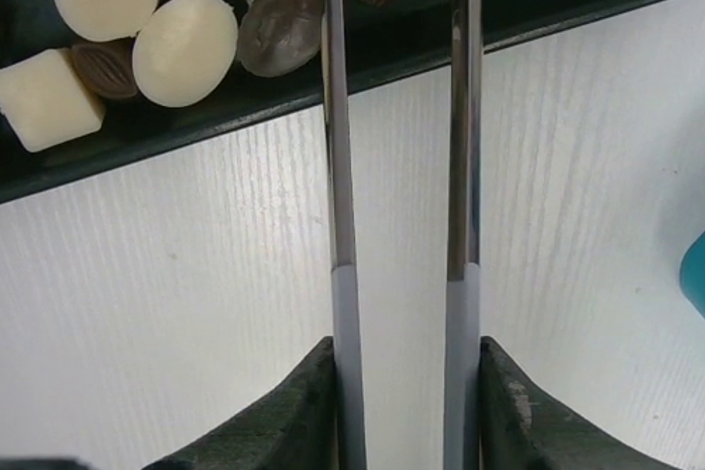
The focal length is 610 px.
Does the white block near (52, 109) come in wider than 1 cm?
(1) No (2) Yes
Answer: 2
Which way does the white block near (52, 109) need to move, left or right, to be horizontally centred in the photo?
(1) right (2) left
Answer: 1
